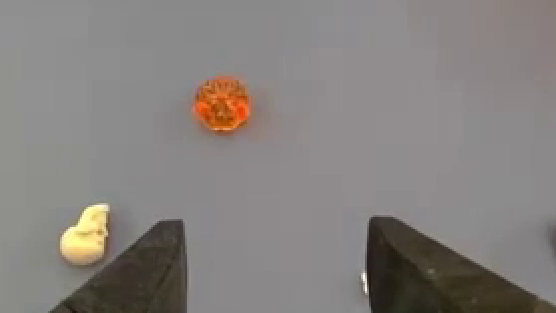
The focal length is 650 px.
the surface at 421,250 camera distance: 9 cm
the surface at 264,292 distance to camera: 24 cm
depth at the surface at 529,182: 26 cm
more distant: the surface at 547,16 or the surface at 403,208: the surface at 547,16
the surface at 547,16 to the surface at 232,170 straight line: 16 cm
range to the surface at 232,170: 26 cm
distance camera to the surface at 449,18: 29 cm
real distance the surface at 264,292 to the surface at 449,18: 15 cm
